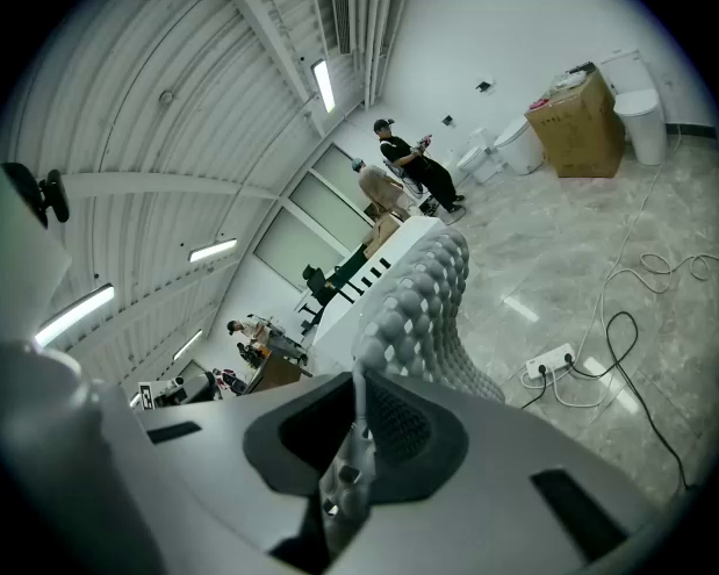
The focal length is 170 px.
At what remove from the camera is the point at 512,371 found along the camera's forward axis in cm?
65.5

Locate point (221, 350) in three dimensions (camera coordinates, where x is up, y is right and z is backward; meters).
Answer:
(-2.319, -5.087, -5.284)

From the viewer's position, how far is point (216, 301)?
180.41 inches

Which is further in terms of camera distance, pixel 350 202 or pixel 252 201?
pixel 350 202

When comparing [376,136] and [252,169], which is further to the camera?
[376,136]

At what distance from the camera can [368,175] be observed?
93.37 inches

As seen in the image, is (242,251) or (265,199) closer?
(265,199)

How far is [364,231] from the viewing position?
168.12 inches

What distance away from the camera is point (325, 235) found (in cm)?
419.3

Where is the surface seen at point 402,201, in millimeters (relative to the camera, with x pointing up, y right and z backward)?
(1317, 659, -2495)

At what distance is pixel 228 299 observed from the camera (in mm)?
4719

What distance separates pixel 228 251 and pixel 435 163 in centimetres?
459.7

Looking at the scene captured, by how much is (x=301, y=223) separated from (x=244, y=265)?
2.052 metres

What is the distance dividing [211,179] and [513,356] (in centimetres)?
356.9

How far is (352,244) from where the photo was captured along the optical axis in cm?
438.8

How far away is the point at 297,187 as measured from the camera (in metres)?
3.856

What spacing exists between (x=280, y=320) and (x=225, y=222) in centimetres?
308.2
